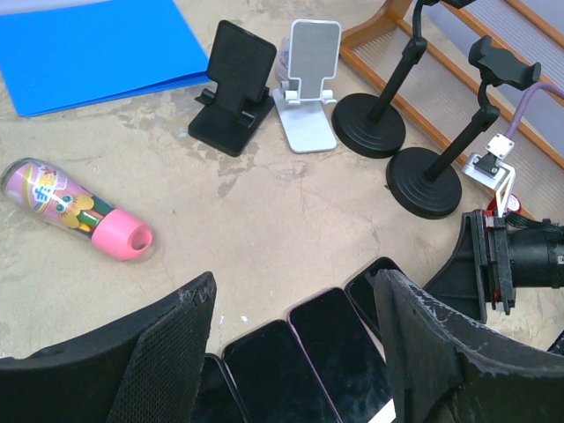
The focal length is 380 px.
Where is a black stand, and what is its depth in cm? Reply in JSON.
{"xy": [238, 106], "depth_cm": 44.0}
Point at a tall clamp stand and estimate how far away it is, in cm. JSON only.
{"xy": [422, 175], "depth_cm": 51.8}
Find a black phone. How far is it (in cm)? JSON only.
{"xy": [359, 288], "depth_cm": 41.9}
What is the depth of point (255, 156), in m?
0.470
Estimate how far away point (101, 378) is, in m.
0.070
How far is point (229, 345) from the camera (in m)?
0.350
